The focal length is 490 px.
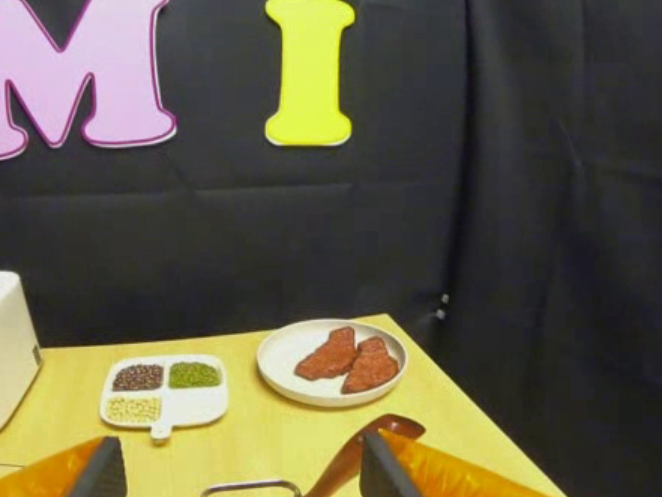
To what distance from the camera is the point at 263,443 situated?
1.585ft

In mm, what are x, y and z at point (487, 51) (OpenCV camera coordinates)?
(355, -466, 924)

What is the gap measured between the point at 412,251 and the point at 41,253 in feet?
2.34

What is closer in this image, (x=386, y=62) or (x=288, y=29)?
(x=288, y=29)

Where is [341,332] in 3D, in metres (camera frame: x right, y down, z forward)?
(0.018, 0.138, 0.693)

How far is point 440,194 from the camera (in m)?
1.00

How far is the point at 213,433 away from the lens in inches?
19.55

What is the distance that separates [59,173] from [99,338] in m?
0.34

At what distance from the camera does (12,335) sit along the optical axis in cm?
51.2

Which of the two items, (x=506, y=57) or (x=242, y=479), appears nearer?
(x=242, y=479)

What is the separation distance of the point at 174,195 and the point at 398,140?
444mm

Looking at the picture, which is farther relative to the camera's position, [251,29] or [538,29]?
[538,29]

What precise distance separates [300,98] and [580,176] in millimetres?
543

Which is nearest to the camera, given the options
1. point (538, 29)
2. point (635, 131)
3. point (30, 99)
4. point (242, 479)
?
point (242, 479)

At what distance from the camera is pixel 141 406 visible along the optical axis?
0.52 m

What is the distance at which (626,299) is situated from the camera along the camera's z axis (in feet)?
2.46

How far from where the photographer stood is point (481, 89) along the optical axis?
0.96 m

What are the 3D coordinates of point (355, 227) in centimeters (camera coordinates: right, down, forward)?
(4.7, -4.5, 92.1)

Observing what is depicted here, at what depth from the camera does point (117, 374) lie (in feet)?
1.91

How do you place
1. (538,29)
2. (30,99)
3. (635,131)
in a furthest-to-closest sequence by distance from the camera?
1. (538,29)
2. (635,131)
3. (30,99)

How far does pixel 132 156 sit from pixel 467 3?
0.81 metres

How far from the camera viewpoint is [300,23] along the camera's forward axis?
2.495ft

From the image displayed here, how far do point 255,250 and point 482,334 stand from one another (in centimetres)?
53.2
